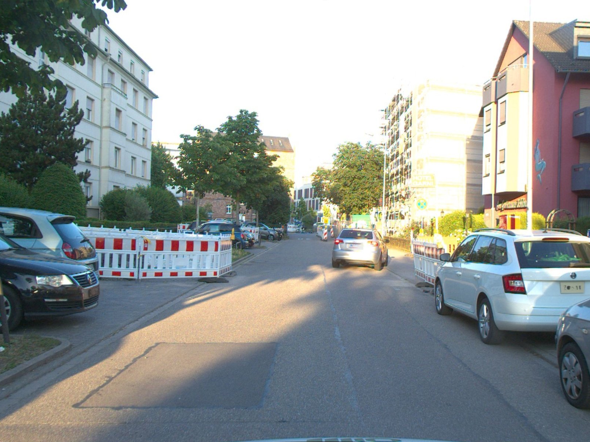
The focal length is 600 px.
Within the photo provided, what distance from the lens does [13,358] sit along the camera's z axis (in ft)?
20.2

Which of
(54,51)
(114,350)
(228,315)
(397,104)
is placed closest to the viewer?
(54,51)

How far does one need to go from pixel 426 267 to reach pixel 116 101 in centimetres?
3936

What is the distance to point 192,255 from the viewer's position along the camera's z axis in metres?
17.6

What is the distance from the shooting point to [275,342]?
293 inches

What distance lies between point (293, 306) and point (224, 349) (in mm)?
3545

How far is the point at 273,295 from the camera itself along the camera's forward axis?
1216 cm

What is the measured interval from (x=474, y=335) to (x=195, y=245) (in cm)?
840

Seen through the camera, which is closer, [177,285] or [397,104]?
[177,285]

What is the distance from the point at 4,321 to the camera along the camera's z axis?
290 inches

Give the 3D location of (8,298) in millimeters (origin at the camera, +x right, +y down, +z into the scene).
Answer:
(-3611, 934, 7699)

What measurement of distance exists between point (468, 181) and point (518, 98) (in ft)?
62.0

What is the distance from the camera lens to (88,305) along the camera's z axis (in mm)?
8504

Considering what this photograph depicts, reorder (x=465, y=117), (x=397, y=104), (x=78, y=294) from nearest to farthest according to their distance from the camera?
(x=78, y=294)
(x=465, y=117)
(x=397, y=104)

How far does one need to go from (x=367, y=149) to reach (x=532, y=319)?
61.2m

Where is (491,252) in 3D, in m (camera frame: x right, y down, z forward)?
(2.74, 0.42, 8.19)

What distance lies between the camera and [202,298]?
11.7 m

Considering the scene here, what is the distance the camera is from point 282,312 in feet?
32.0

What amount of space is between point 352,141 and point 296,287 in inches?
2134

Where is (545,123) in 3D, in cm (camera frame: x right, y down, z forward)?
(1391, -515, 3249)

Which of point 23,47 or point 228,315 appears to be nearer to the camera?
point 23,47

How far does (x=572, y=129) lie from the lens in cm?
3140

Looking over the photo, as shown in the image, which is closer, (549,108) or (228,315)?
(228,315)
